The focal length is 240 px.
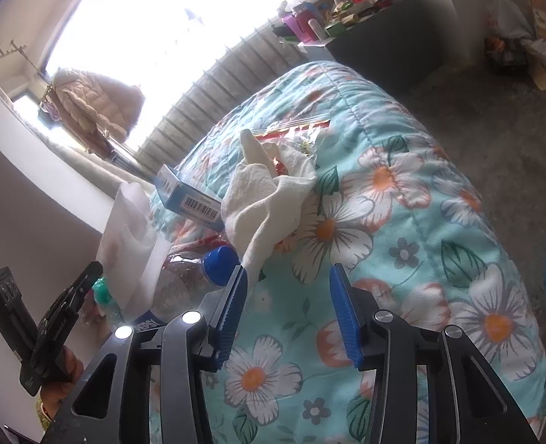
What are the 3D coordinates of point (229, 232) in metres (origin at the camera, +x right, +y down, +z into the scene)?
(-0.034, 0.008, 0.185)

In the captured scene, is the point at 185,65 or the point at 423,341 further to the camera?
the point at 185,65

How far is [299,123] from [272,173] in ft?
0.260

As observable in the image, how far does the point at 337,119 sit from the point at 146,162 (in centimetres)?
266.6

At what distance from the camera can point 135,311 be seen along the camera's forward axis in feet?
0.682

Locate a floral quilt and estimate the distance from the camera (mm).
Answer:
[419, 207], 124 mm

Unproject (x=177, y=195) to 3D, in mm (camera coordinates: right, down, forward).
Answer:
(-93, -26, 220)

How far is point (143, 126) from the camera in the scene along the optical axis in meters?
2.072

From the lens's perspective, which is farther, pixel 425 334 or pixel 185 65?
pixel 185 65

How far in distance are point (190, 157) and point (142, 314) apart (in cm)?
37.8

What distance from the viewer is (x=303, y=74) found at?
344 millimetres

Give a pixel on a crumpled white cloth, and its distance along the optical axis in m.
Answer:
(268, 199), 0.149 m

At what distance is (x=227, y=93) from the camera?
2.023 m

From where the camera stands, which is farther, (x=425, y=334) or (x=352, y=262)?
(x=352, y=262)

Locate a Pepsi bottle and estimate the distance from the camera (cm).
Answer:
(190, 284), 20.6 cm

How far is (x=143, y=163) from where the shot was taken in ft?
7.697

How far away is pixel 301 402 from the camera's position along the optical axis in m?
0.115

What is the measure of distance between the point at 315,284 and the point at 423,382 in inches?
3.63

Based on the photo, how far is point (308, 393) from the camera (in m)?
0.115

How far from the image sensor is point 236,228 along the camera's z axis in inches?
6.75
